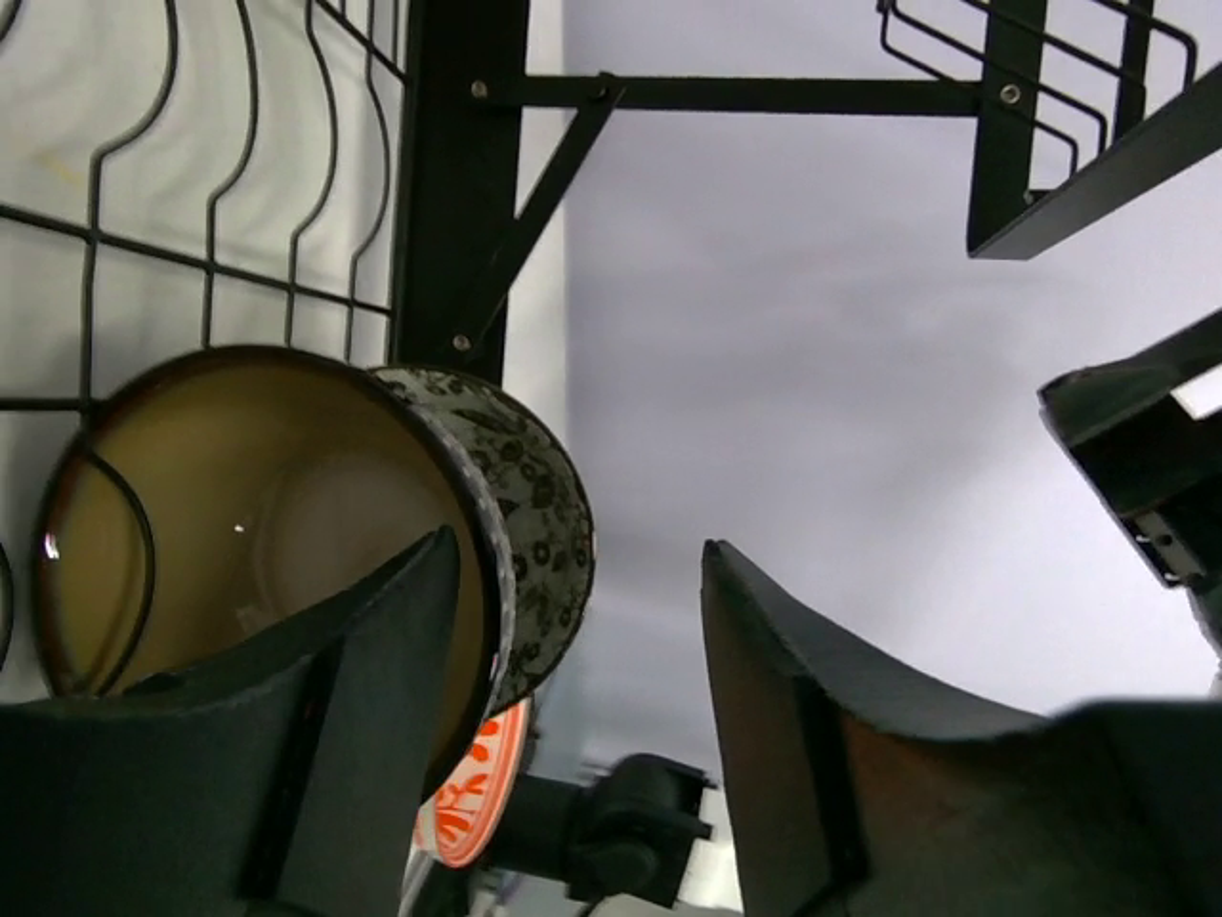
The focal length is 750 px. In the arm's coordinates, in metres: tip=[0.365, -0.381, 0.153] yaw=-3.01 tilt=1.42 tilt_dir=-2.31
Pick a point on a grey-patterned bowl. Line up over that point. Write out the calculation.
Grey-patterned bowl: pixel (554, 511)
Going straight down, the gripper lands at: (484, 545)
Error right in the image ≈ 0.068 m
Error up in the image ≈ -0.010 m, after correcting for the viewing angle (in raw pixels, the point is above the landing spot)
Image right, in the arm's axes = (cos(yaw), sin(yaw)) = (cos(-3.01), sin(-3.01)) = (-0.991, -0.131)
Image up, in the arm's axes = (-sin(yaw), cos(yaw)) = (0.131, -0.991)
Move = error right × image right + error up × image up = 0.068 × (-0.991, -0.131) + (-0.010) × (0.131, -0.991) = (-0.069, 0.001) m
Target = tip + move = (0.365, -0.381) + (-0.069, 0.001) = (0.296, -0.380) m
Distance to move = √((-0.069)² + 0.001²) = 0.069 m
Lined up before the move (within 0.02 m)? 0.069 ≥ 0.02, so no
